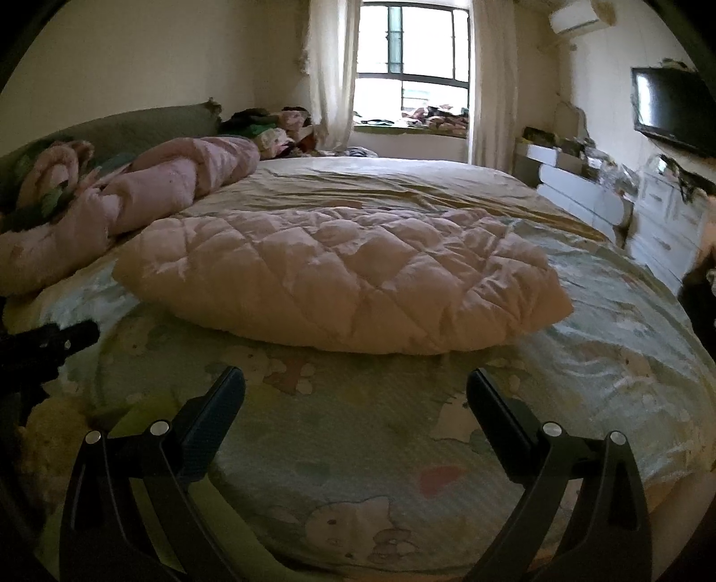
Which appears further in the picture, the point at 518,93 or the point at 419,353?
the point at 518,93

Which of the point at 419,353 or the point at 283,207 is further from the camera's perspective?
the point at 283,207

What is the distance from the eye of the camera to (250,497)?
15.3cm

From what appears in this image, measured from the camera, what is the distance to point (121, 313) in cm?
33.0

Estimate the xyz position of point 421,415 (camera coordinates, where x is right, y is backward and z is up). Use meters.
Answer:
(0.057, -0.219, -0.106)

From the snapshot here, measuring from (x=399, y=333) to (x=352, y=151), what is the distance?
2.586 metres

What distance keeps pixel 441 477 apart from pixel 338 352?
0.164 m

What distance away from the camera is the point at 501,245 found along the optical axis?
1.008ft

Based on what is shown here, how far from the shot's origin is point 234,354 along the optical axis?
28.0cm

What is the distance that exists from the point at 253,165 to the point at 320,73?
168.5cm

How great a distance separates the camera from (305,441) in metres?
0.200

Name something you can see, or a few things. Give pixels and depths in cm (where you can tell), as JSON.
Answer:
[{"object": "rolled pink duvet", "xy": [178, 179], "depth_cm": 79.4}, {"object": "light green cartoon-print sheet", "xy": [402, 447], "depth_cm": 19.4}, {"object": "green headboard cushion", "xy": [134, 130]}, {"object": "wall television", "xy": [670, 111]}, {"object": "puffy pale pink quilted garment", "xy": [345, 278], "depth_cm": 26.6}]

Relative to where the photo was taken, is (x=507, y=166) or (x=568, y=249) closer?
(x=568, y=249)

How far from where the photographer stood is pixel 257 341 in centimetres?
29.8

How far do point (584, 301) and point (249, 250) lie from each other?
501 millimetres

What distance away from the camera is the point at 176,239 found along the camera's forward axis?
1.044 feet

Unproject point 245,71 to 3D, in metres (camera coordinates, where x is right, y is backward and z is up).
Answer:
(-1.186, -2.039, 2.373)

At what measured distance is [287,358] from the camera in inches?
10.92
